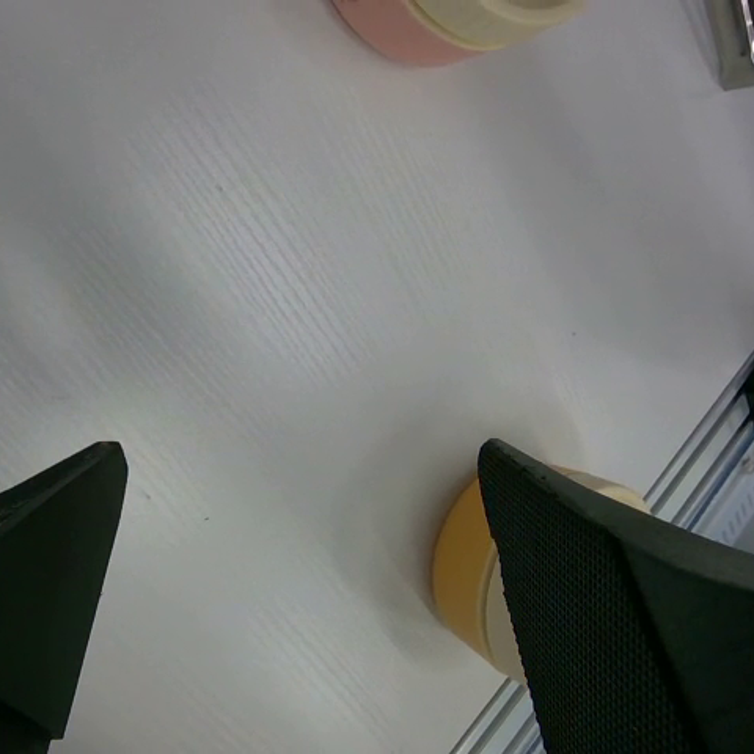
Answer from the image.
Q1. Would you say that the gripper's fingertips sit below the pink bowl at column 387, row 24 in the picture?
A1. yes

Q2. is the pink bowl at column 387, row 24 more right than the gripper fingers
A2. yes

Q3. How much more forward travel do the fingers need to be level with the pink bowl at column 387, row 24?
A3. approximately 0.19m

